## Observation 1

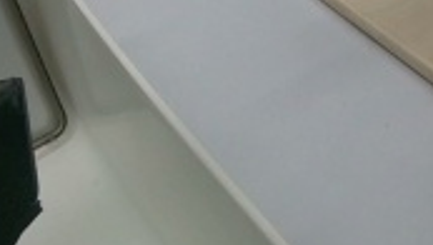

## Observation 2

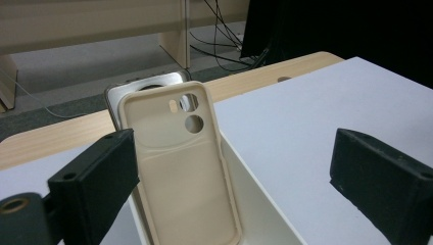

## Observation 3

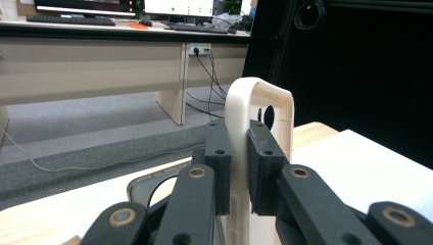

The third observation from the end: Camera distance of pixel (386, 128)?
286 mm.
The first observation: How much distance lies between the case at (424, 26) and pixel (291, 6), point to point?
89 mm.
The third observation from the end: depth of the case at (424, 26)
346 mm.
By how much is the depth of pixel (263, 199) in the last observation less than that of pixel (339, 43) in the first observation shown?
252 mm.
